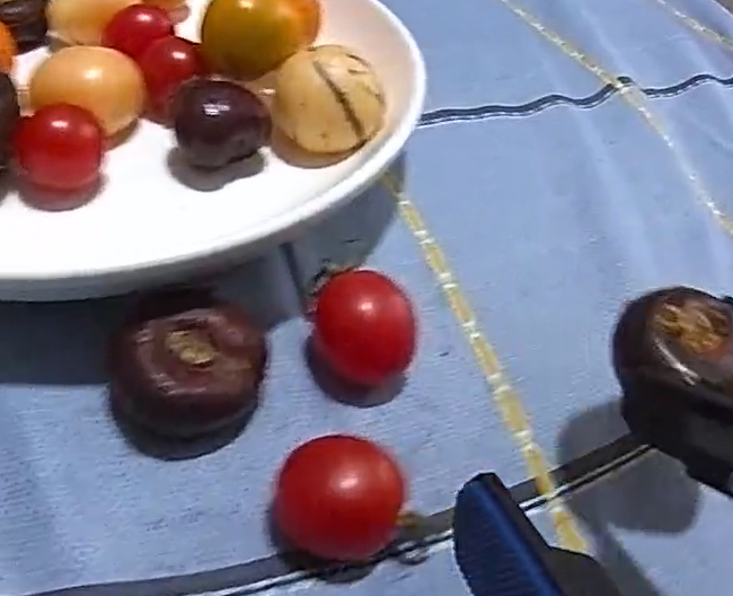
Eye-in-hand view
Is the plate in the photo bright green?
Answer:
No, the plate is white.
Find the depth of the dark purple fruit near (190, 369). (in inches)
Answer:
6.6
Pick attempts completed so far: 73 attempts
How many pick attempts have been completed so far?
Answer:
So far, 73 attempts have been completed.
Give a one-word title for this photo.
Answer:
Produce
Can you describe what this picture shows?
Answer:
Small round fruits in red, yellow and dark purple sit on a white plate and on a blue striped cloth, with part of a gripper at the lower right.
